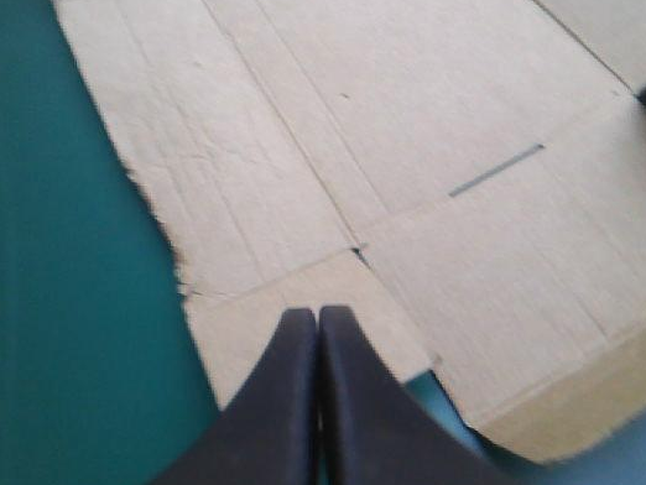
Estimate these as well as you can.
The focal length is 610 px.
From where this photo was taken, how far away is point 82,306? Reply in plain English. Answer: Point 82,306 sits about 330 mm away.
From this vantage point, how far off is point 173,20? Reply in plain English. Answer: Estimated at 402 mm.
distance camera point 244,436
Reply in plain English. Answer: Maybe 77 mm.
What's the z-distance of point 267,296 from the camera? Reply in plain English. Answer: The camera is 311 mm from point 267,296.
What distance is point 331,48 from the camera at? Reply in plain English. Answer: 369 mm, roughly.
